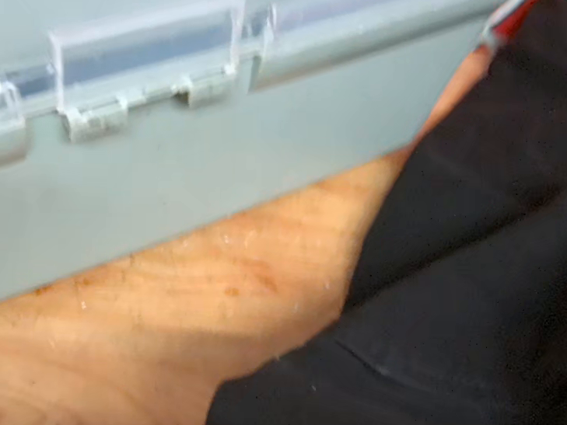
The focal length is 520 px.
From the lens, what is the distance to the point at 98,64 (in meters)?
0.17

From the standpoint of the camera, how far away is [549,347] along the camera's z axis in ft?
0.70

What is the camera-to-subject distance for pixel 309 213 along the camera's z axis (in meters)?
0.31

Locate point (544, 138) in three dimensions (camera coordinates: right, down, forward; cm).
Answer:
(14.1, -3.7, 36.2)

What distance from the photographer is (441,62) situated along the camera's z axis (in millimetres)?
306

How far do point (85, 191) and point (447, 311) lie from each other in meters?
0.15

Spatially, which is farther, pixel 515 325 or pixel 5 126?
pixel 515 325

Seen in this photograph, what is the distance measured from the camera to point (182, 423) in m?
0.21

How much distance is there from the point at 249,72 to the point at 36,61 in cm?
8.4

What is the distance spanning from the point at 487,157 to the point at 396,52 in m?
0.11

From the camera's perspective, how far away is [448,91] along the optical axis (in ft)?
1.39

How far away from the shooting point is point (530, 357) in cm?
21.1

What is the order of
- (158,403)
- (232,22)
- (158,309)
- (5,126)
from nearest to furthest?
(5,126)
(232,22)
(158,403)
(158,309)

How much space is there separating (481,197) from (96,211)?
0.20 meters

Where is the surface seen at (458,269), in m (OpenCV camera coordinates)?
(0.067, 0.024, 0.241)

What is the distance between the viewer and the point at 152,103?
18.8 centimetres

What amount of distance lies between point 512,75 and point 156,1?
32.1cm

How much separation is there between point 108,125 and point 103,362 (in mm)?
102

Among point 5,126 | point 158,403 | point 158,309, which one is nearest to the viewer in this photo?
point 5,126

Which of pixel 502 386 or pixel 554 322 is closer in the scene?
pixel 502 386

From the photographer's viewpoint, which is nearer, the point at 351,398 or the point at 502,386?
the point at 351,398

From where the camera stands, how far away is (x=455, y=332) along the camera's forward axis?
0.21m

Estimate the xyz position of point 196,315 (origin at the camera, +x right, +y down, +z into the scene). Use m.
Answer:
(-0.042, 0.046, 0.246)
